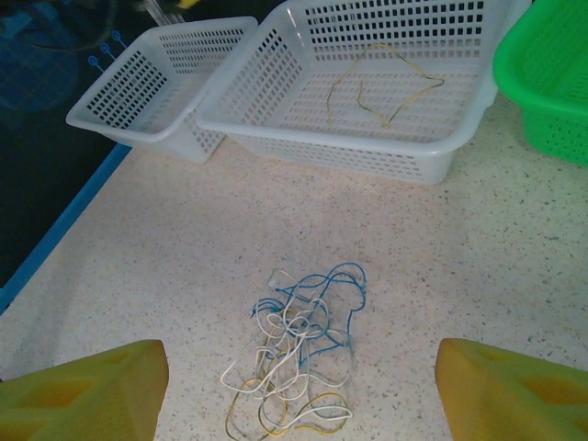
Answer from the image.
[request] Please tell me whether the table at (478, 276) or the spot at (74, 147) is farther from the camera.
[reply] The spot at (74, 147)
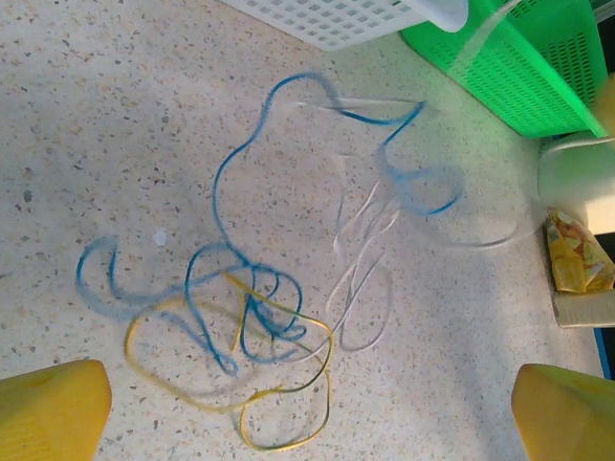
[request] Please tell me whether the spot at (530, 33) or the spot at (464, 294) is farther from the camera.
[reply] The spot at (530, 33)
